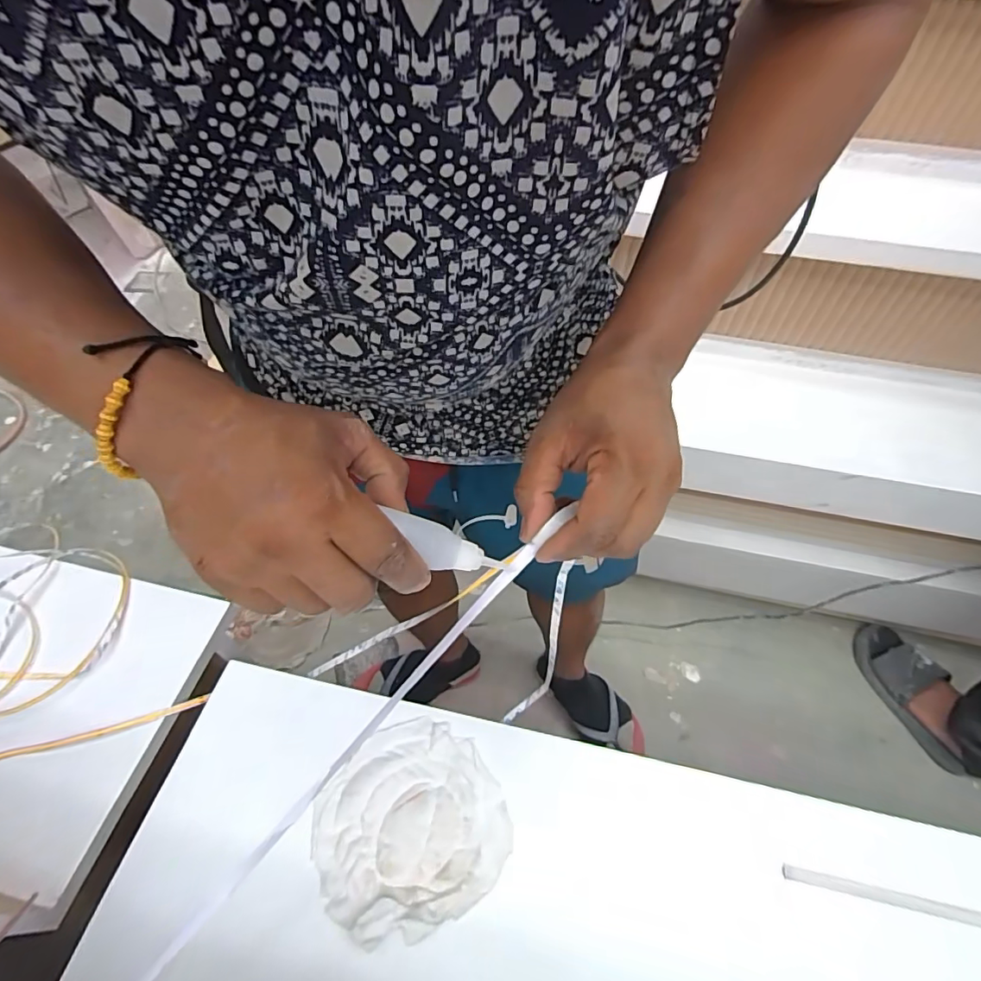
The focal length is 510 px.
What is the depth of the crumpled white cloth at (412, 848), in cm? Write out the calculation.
Endpoints: (412, 719), (412, 945)
Real span ≈ 23.1 cm
Span in pixels = 945 - 719 = 226 px
Distance from the camera = focal length * real span / span in pixels = 510 * 23.1 / 226 = 52.1 cm
